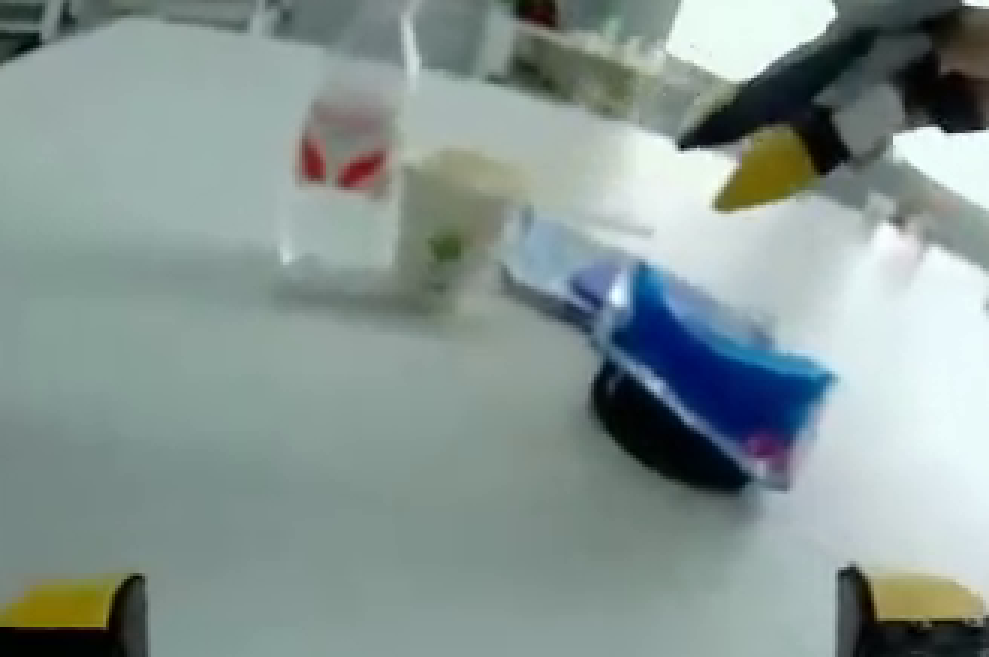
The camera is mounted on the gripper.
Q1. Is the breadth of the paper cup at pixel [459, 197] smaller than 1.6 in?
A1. no

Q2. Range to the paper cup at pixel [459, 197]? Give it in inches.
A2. 13.0

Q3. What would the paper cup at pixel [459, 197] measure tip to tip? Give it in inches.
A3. 3.6

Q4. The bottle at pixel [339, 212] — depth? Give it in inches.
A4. 12.8

